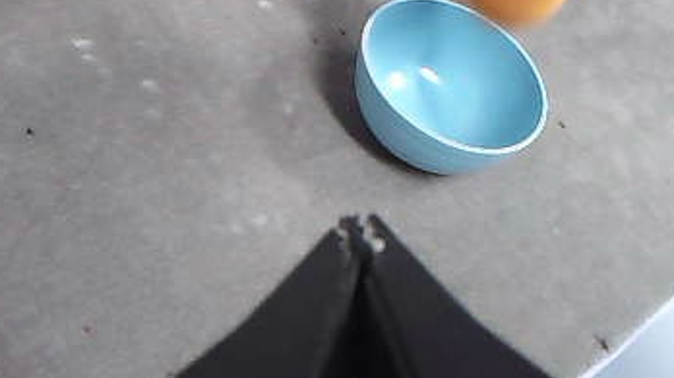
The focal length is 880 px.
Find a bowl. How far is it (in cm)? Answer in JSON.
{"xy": [450, 90], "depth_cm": 56.8}
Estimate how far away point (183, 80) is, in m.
0.51
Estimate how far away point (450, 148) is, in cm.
48.4
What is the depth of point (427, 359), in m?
0.09
